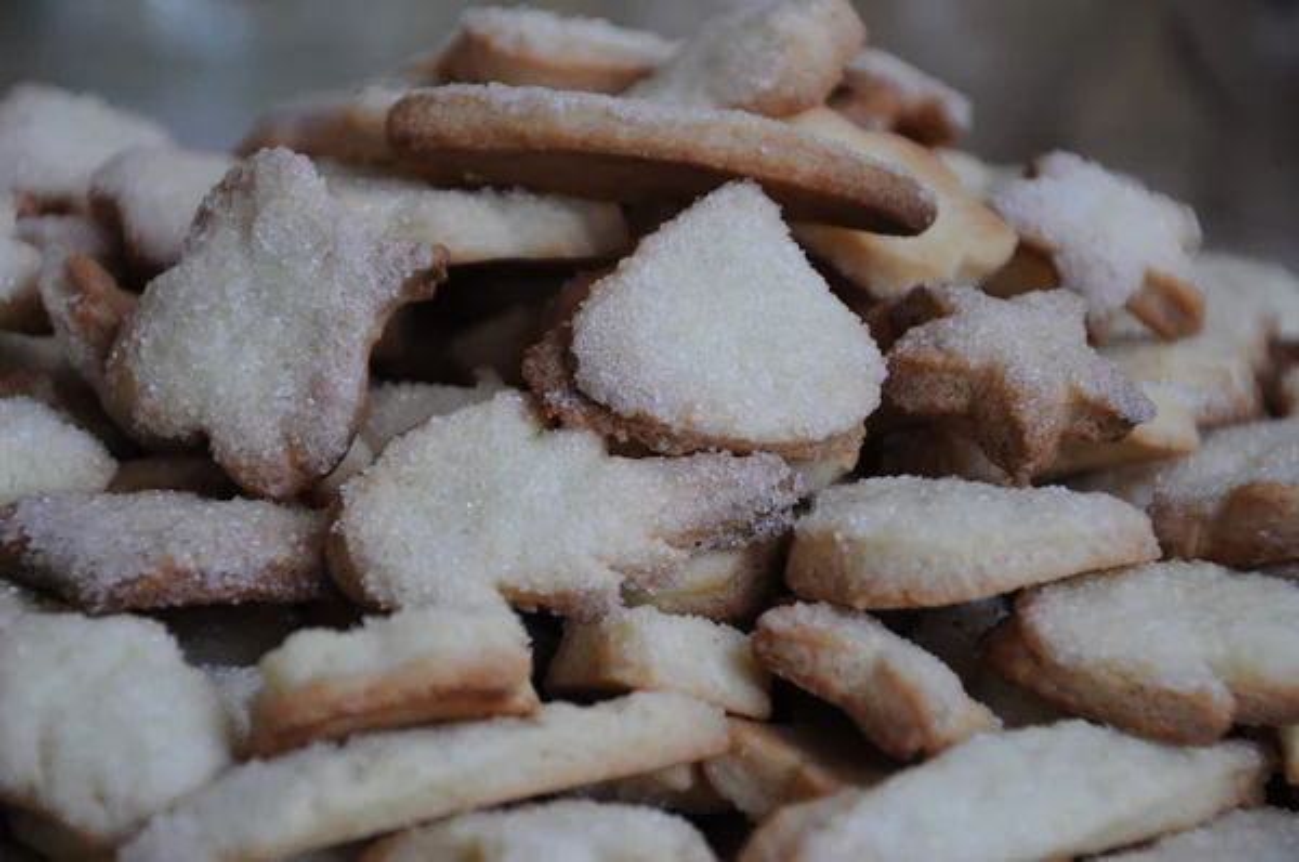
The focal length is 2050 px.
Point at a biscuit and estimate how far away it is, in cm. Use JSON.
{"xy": [644, 154], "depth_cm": 26.7}
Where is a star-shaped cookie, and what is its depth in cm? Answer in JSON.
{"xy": [1009, 373], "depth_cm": 26.6}
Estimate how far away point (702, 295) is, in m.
0.27
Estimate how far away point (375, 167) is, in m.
0.30
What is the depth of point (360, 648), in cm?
22.4
